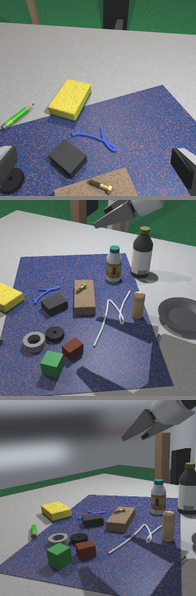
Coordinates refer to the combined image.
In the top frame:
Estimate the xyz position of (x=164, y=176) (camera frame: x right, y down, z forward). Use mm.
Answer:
(127, 151, 356)

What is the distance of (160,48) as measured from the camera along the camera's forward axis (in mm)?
673

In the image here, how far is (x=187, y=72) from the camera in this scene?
1.884 feet

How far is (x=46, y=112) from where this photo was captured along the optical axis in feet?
1.558

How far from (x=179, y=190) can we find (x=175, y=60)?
41.9cm

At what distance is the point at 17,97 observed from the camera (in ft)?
1.691

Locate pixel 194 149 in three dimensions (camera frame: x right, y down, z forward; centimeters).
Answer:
(20.4, 10.9, 39.5)

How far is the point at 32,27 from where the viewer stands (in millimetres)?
818

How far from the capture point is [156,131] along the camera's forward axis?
427 mm

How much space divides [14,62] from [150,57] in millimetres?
471

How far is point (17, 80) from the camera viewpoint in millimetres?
566

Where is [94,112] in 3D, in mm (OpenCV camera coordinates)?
(-9, 37, 470)

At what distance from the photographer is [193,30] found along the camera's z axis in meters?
2.482

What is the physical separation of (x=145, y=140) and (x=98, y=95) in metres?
0.178

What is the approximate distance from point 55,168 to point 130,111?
0.728 ft

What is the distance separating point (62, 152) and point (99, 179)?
0.091 meters

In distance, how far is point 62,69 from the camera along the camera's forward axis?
601 millimetres

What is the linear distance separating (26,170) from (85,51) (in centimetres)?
44.7
